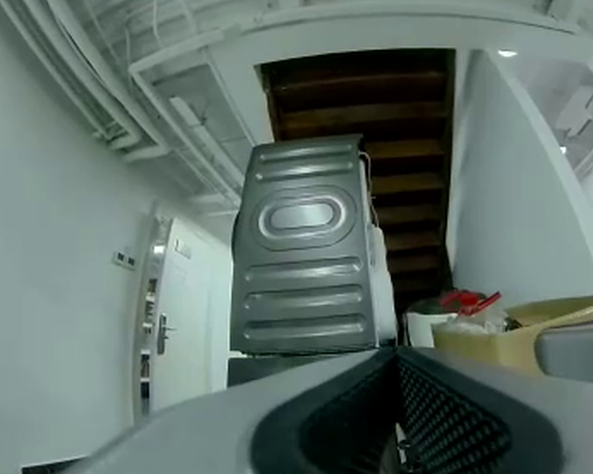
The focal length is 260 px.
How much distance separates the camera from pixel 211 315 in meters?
2.929

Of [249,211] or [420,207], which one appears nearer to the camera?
[249,211]

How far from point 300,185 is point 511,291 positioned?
1264mm

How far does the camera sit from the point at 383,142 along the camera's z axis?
5.532ft

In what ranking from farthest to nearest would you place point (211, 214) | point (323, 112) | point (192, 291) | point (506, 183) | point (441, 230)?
point (211, 214) → point (192, 291) → point (441, 230) → point (323, 112) → point (506, 183)

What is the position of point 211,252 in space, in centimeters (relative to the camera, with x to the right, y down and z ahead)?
(-98.0, 17.8, 312.0)

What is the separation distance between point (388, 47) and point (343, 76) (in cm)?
34.7

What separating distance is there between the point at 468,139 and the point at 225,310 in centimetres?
309.3

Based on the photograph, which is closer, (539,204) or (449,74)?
(539,204)

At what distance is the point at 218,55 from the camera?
133.3 centimetres

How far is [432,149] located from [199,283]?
8.393ft

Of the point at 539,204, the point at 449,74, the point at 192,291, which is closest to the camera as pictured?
the point at 539,204

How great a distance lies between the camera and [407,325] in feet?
4.682

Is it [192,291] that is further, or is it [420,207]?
[192,291]

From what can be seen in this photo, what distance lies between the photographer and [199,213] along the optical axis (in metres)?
3.035

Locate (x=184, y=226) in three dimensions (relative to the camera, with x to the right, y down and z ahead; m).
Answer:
(-1.106, -0.092, 2.634)

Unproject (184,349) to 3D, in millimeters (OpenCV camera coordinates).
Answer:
(-1065, 1014, 2373)

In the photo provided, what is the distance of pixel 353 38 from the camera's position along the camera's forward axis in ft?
3.759

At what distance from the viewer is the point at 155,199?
7.865 ft

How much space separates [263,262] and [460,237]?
5.766 ft

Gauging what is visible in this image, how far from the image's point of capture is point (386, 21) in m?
1.022

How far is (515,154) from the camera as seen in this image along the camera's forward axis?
91.5 cm

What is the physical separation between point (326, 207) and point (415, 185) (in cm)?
115.5
